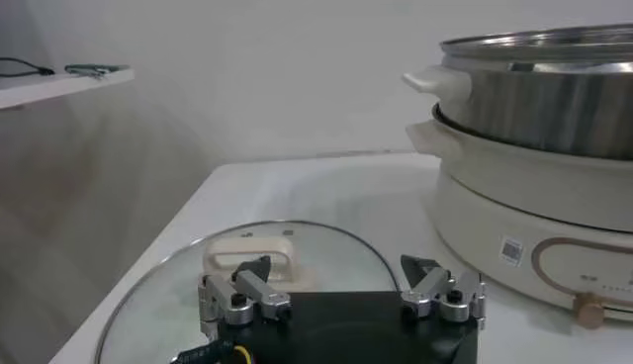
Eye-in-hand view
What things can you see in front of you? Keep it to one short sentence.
I can see a glass lid with a cream handle, a cream electric cooker with a metal pot section on top, a white table, and a shelf with a cable on it.
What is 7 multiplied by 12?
7 multiplied by 12 is 84.
Pixel (154,89) is how far from the camera in cm? Leave out the unit.
65.9
Given pixel (74,205) and the steamer near (555,95), return the one farther from the camera.
pixel (74,205)
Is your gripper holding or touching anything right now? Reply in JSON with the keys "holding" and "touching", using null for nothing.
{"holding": null, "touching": null}
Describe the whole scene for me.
My camera looks across a white tabletop that stands near a plain, pale wall. A round glass lid lies on the table beyond my gripper, and a stacked electric cooker stands to the right. On the left, a white shelf holds a dark cable and a small greenish item.
How far away does the cover near (327,247) sit from the point where this was shot in cm? Leave out the unit.
39.8
